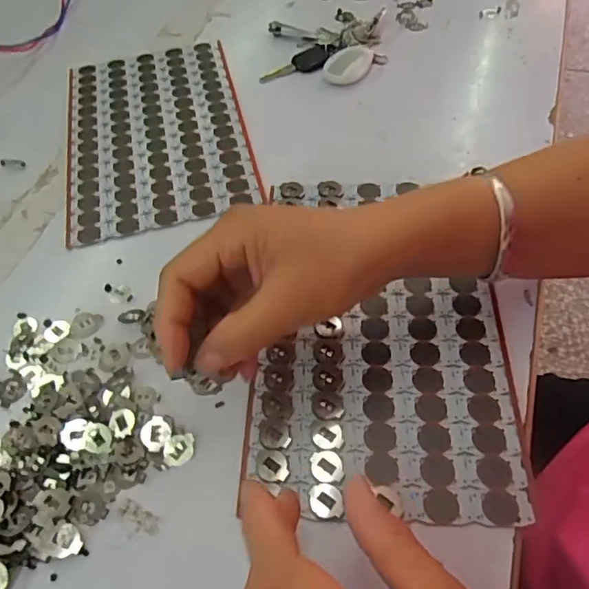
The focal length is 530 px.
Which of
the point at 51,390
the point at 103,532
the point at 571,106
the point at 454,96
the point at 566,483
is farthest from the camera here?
the point at 571,106

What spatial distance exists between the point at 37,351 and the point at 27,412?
0.046 metres

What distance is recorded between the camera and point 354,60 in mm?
496

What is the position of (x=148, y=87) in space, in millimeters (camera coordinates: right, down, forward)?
(-143, -202, 523)

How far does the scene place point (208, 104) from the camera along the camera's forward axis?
0.500 meters

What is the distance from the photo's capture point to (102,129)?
490mm

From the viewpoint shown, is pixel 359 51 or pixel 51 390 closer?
pixel 51 390

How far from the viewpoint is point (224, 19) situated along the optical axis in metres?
0.591

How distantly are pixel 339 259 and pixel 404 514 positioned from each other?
0.137 metres

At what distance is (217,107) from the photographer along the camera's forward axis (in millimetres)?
494

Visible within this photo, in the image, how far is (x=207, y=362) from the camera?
268 millimetres

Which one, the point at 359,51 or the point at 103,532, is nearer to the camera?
the point at 103,532

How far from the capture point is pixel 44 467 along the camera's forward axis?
30.4 centimetres

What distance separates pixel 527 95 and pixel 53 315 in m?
0.434

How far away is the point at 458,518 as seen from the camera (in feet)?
0.908

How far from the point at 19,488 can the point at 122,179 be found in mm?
255

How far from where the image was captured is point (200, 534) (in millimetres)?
283

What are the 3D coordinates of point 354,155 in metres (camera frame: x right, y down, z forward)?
(0.049, -0.114, 0.438)

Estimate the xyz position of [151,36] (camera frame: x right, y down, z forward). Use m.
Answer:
(-0.152, -0.276, 0.570)

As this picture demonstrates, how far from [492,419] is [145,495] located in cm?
20.0

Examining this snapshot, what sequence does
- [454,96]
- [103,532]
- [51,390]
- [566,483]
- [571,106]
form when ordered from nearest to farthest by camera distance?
[103,532]
[51,390]
[566,483]
[454,96]
[571,106]

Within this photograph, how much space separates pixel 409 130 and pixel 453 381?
230mm

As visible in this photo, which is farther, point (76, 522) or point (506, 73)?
point (506, 73)
